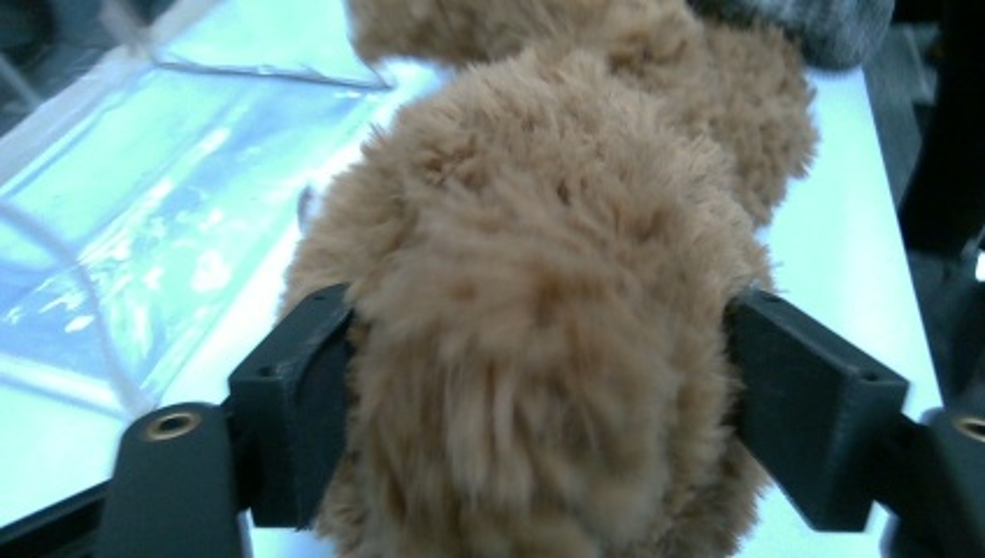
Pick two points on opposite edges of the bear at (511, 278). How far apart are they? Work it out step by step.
True size ≈ 9.6 cm
Opposite edges: (289, 278), (765, 278)
Apparent size = 765 − 289 = 476 px
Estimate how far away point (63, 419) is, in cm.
21.5
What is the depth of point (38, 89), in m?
0.346
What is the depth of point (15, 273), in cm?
27.1
